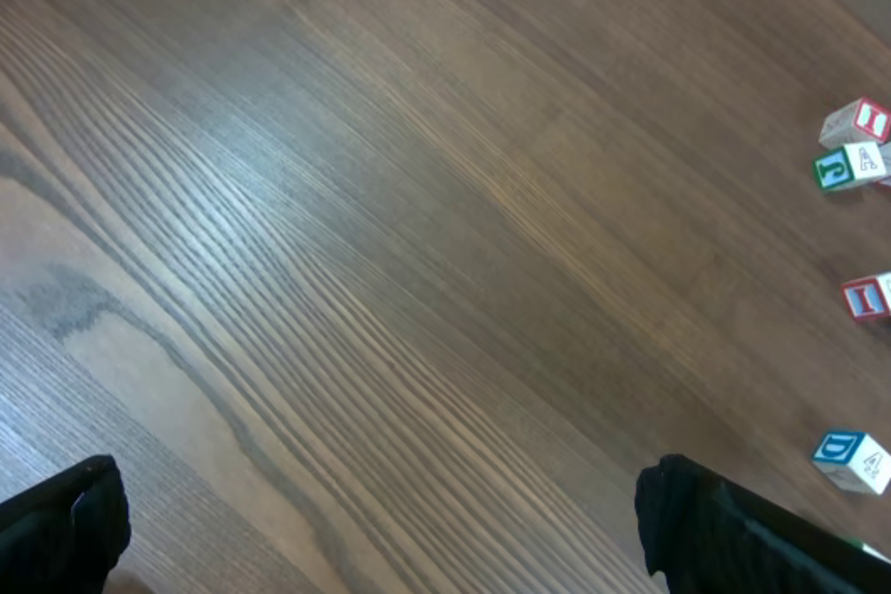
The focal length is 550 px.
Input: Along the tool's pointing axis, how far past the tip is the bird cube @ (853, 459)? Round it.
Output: 21 cm ahead.
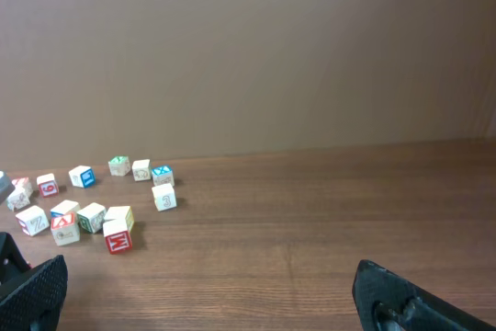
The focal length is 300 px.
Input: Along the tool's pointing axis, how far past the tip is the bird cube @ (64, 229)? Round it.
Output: 26 cm ahead.
